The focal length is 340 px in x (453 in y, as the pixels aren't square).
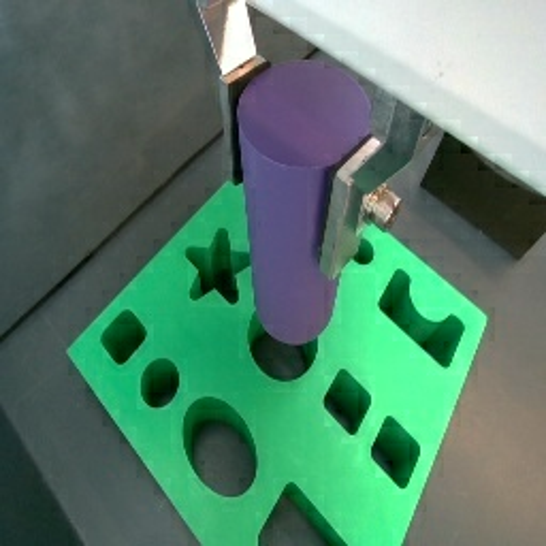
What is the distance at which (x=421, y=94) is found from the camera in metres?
0.069

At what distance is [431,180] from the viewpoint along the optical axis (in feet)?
1.242

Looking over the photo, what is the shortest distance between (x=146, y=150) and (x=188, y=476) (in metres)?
0.250

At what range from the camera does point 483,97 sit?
6.2 centimetres

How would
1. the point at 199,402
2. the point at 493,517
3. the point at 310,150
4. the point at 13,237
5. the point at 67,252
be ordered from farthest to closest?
1. the point at 67,252
2. the point at 13,237
3. the point at 493,517
4. the point at 199,402
5. the point at 310,150

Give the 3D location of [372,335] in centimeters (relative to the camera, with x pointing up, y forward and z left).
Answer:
(-3.5, 25.4, -8.0)

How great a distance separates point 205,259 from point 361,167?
0.640ft

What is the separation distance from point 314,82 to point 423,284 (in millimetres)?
189

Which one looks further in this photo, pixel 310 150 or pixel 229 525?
pixel 229 525

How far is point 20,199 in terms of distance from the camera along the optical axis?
28.6cm

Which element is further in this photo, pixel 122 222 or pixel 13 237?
pixel 122 222

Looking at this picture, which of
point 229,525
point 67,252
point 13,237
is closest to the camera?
point 229,525

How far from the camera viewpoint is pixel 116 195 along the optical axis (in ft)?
1.093

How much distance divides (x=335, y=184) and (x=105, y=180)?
0.929 ft

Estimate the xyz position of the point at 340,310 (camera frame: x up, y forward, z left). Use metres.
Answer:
(-0.020, 0.261, -0.058)

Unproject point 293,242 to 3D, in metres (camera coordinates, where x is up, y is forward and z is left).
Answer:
(0.010, 0.139, -0.011)

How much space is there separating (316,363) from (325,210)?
0.434 feet

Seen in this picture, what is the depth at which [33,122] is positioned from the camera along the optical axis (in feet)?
0.941

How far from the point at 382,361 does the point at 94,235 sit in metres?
0.276

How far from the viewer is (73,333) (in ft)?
0.963

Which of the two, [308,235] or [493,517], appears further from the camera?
[493,517]

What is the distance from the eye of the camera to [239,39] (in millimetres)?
136

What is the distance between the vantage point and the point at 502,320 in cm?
32.4
